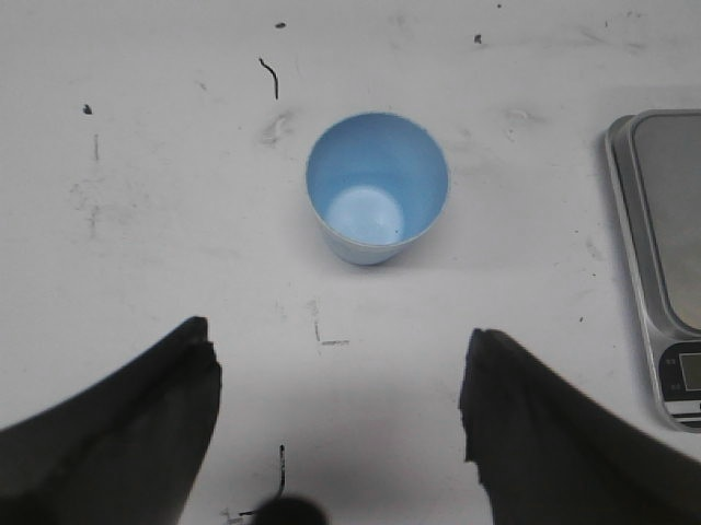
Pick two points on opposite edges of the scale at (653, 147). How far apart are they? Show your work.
Physical size ≈ 17.1 cm
Edges: (653, 111), (653, 385)
Size in the image = 385 − 111 = 274 px
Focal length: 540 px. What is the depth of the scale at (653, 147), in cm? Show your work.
Distance = focal length × physical size ÷ size in the image = 540 × 17.1 ÷ 274 = 33.7 cm
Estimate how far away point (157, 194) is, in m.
0.352
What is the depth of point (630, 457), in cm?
7.1
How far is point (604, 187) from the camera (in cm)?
37.2
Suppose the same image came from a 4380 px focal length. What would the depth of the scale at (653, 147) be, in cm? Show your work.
Distance = focal length × physical size ÷ size in the image = 4380 × 17.1 ÷ 274 = 273.4 cm
